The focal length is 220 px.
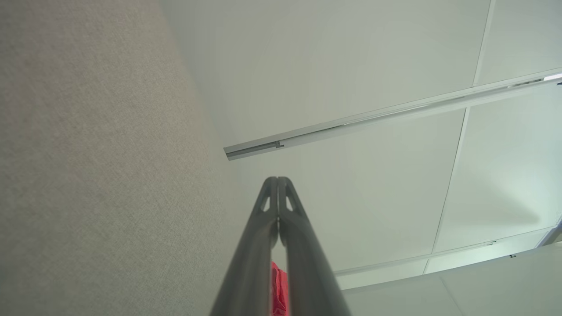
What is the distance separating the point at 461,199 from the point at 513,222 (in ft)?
1.621

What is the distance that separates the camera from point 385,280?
54.98 inches

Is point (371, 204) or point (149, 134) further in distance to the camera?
point (371, 204)

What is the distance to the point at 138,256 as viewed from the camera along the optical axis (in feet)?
0.755

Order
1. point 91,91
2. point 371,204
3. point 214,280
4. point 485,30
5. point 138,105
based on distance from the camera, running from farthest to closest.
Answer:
point 371,204, point 485,30, point 214,280, point 138,105, point 91,91

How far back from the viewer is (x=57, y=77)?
175 mm

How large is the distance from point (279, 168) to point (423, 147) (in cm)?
61.0

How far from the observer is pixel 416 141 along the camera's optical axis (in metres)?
0.875

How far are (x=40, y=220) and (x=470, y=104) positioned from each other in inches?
44.64

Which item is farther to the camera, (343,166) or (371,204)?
(371,204)

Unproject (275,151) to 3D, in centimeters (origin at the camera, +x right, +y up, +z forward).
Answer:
(-2.1, 6.7, 87.7)

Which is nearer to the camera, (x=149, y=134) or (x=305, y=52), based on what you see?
(x=149, y=134)

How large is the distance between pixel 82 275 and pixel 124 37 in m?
0.280

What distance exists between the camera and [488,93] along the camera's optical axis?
0.773 m

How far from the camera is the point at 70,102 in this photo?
0.184 metres

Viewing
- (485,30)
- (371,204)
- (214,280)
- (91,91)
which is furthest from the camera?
(371,204)

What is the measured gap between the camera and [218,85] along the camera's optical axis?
718 millimetres

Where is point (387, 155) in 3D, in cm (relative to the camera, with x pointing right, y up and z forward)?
(45.2, 5.5, 90.2)

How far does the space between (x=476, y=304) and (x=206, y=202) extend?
5.347 ft

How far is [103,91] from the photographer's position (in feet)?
0.723

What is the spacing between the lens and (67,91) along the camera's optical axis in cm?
18.3

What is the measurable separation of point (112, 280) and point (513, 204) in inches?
67.63

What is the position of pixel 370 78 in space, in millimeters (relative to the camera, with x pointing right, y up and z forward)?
(313, 309, 733)
